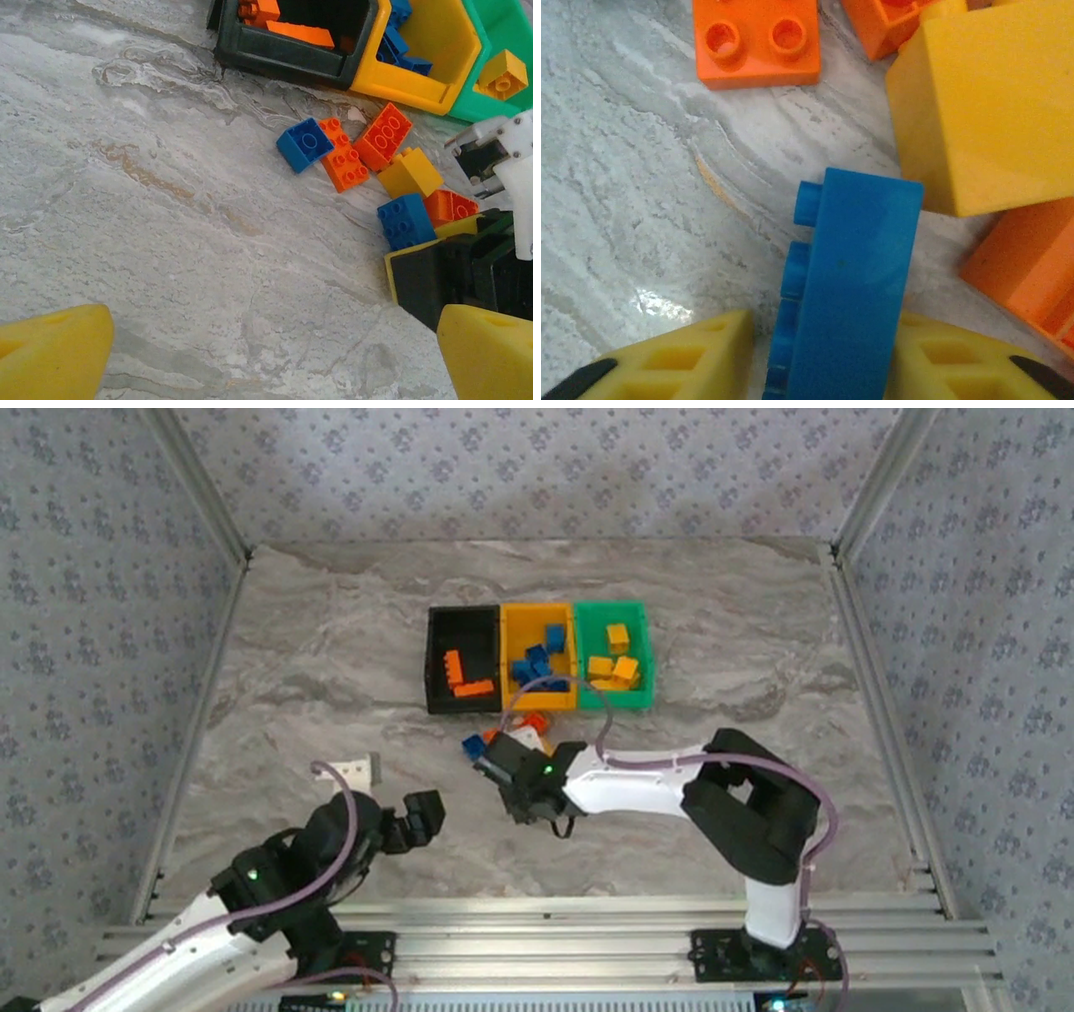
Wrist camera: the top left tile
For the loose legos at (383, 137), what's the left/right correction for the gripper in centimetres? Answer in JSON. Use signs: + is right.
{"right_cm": 9.7}
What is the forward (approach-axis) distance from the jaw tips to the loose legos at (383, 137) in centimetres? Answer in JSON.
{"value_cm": 22.0}
